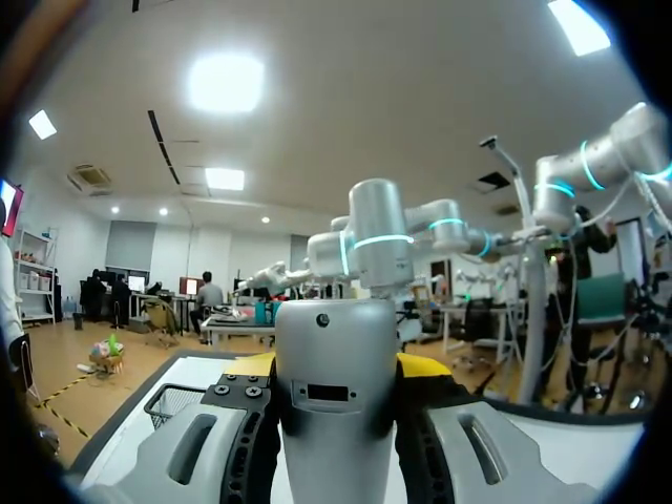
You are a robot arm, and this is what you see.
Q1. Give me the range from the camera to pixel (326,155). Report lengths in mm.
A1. about 2563 mm

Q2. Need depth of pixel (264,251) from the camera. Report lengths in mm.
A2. about 4788 mm

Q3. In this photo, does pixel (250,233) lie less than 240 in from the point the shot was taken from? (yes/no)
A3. yes

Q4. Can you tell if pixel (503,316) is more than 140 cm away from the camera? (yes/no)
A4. yes

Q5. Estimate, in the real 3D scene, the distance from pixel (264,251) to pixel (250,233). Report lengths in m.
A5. about 0.52 m

